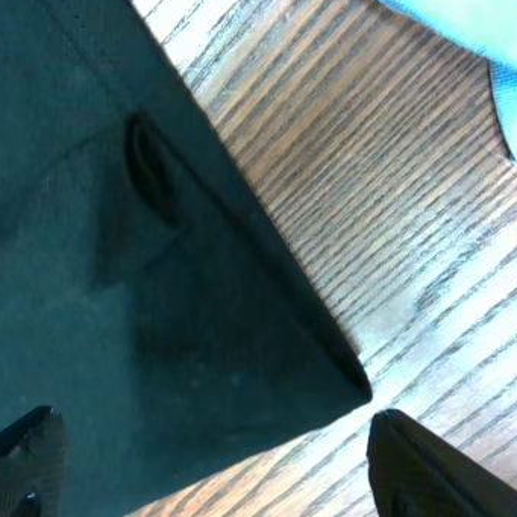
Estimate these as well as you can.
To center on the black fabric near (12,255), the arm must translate left.
